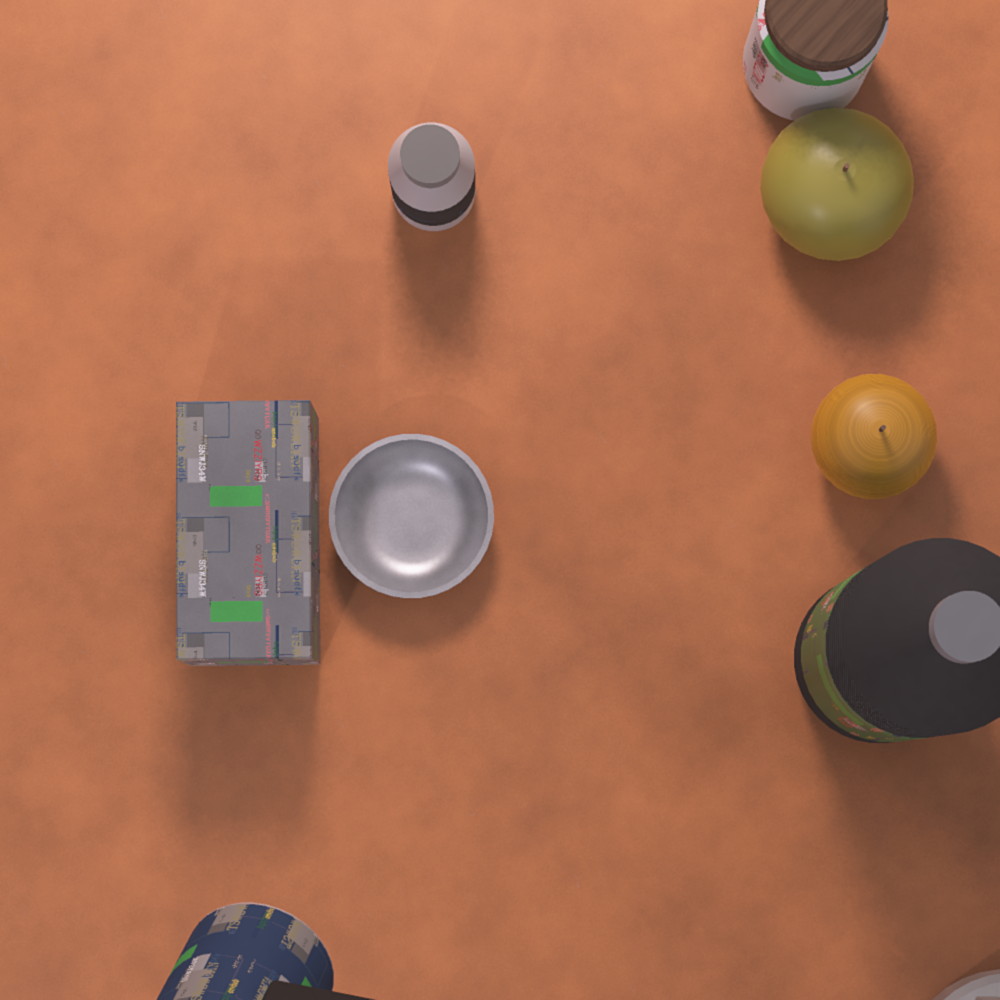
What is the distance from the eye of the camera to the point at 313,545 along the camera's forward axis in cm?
153.1

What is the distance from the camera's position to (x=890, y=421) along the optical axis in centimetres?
153.2

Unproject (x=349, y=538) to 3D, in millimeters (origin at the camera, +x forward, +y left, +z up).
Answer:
(1575, 78, -20)

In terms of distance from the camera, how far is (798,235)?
155.0cm

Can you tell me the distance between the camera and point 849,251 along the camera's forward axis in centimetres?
155.3

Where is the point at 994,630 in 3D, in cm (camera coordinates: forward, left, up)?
(127.0, -20.8, -5.5)

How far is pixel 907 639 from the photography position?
130.7cm

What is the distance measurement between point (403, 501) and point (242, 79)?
0.795 feet

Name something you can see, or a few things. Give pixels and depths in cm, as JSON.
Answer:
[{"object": "box", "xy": [247, 533], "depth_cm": 151.0}]

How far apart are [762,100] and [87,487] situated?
41.0 cm

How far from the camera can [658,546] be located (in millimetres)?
1586

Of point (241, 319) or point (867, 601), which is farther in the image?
point (241, 319)

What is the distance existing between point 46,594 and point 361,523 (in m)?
0.169

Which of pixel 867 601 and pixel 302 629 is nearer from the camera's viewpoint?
pixel 867 601

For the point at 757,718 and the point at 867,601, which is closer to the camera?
the point at 867,601

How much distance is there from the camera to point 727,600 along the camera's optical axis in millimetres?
1583

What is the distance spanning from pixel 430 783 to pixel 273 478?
0.187 meters

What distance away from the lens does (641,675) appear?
1.579 meters
